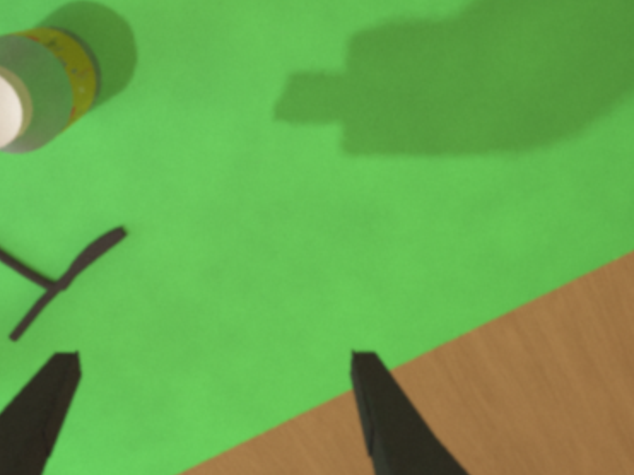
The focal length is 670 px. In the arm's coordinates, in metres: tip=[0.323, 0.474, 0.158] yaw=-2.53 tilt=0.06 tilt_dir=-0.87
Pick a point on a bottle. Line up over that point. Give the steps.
Bottle: at (21, 89)
Spot straight below the gripper: (235, 168)
Offset right in the image ~ -0.079 m
Offset up in the image ~ 0.055 m
Image right, in the arm's axes = (cos(yaw), sin(yaw)) = (cos(-2.53), sin(-2.53)) = (-0.819, -0.574)
Image up, in the arm's axes = (-sin(yaw), cos(yaw)) = (0.574, -0.819)
Move = offset right * image right + offset up * image up = -0.079 * (-0.819, -0.574) + 0.055 * (0.574, -0.819) = (0.096, 0.000) m
Target = tip + move = (0.323, 0.474) + (0.096, 0.000) = (0.419, 0.474) m
Length of the move = sqrt(0.096**2 + 0.000**2) = 0.096 m
Lined up before moving (within 0.02 m)? 0.096 >= 0.02, so no
